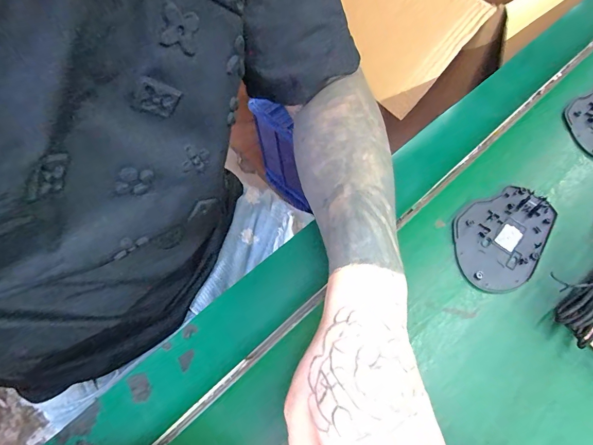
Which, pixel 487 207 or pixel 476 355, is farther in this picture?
pixel 487 207

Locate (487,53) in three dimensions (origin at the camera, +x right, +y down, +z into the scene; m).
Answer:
(0.277, -0.244, 0.473)

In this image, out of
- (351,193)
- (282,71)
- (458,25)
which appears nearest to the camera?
(351,193)

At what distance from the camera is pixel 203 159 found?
0.273 metres

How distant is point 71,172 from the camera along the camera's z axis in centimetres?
22.2

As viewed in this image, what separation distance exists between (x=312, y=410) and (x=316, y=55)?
0.832ft

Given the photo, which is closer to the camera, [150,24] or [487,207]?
[150,24]

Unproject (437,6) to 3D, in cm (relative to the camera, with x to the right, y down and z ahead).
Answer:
(19.6, -29.8, 45.9)

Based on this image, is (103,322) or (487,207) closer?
(487,207)

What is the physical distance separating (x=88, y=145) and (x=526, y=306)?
329 millimetres

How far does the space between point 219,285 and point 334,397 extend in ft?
0.784

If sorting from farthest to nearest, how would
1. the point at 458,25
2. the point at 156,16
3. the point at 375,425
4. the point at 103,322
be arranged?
the point at 458,25 > the point at 103,322 > the point at 156,16 > the point at 375,425

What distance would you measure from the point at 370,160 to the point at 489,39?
0.365 meters

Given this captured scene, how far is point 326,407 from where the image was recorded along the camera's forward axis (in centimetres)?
18.4

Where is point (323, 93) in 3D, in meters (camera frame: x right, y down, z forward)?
(0.024, -0.109, 0.292)

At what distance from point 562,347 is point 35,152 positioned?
0.359m

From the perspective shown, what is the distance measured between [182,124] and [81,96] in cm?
6.0

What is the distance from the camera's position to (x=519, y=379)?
23.5cm

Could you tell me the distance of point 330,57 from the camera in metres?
0.286

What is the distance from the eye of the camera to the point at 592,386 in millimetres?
232

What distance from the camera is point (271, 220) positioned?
46.7cm

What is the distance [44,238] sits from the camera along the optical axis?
0.755 ft

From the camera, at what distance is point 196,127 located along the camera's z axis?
0.254 meters
